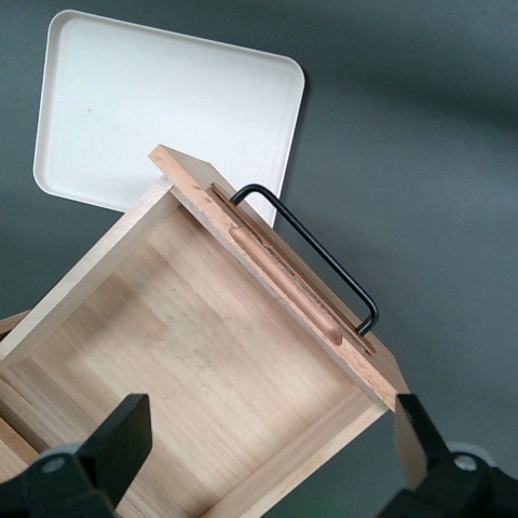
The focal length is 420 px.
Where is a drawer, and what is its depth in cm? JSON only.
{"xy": [193, 357], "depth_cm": 44.5}
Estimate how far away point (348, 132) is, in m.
0.591
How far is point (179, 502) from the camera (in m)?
0.465
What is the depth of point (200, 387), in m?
0.448
